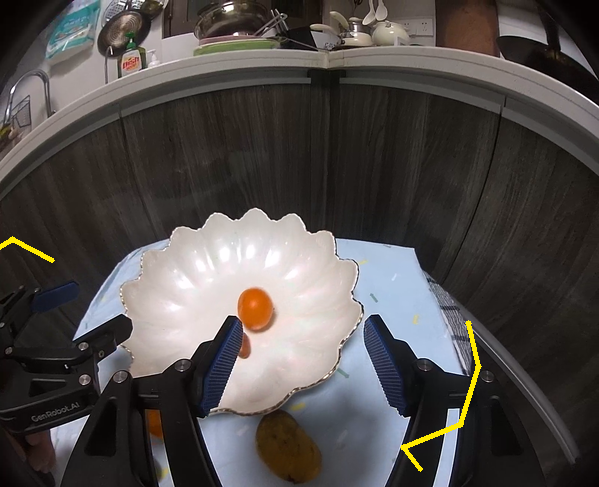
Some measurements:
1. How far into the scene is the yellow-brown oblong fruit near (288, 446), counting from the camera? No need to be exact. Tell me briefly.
Its depth is about 6 inches.
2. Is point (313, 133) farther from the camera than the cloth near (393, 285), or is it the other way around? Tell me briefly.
It would be point (313, 133).
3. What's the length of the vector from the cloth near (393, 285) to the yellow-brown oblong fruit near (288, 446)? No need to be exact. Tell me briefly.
Roughly 10 inches.
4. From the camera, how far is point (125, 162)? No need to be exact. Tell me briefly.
The camera is 12 inches from point (125, 162).
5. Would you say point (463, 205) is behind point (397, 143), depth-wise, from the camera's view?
no
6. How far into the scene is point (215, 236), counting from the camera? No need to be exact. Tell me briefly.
13 inches or so.
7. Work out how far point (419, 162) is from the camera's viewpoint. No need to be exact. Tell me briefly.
12 inches.
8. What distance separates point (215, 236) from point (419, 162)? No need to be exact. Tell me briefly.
About 13 inches.
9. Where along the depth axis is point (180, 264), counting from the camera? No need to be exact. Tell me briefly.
12 inches.
